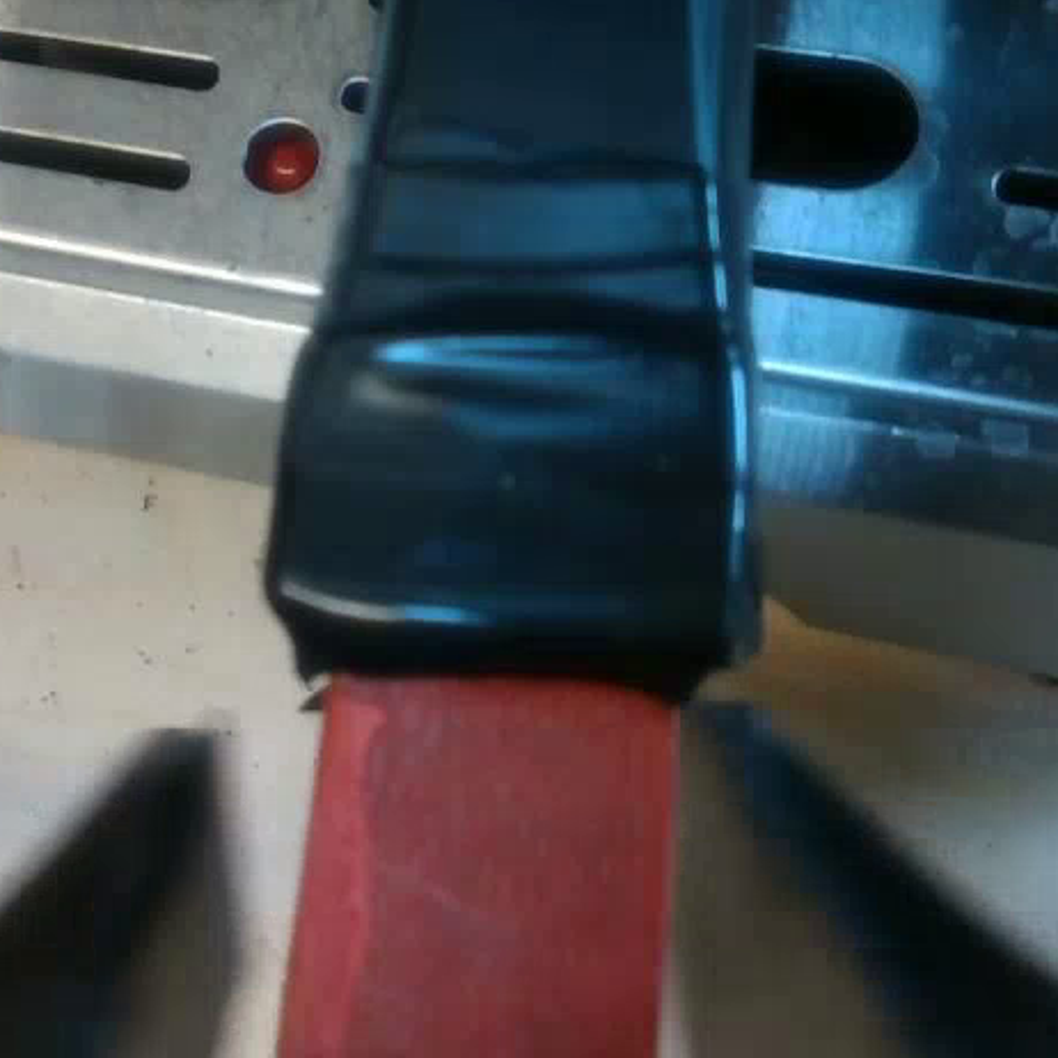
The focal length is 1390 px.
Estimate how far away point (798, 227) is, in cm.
18.2
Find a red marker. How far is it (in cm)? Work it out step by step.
Location: (282, 159)
Edges: (281, 117), (281, 193)
Span in pixels = 193 − 117 = 76 px
Physical span ≈ 1.1 cm
Depth = focal length × physical span ÷ span in pixels = 1390 × 1.1 ÷ 76 = 20.1 cm
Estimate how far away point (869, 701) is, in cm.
22.1
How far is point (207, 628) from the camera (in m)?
0.239
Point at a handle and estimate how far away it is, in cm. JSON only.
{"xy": [516, 415], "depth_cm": 8.0}
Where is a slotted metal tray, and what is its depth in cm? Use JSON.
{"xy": [974, 303], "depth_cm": 17.7}
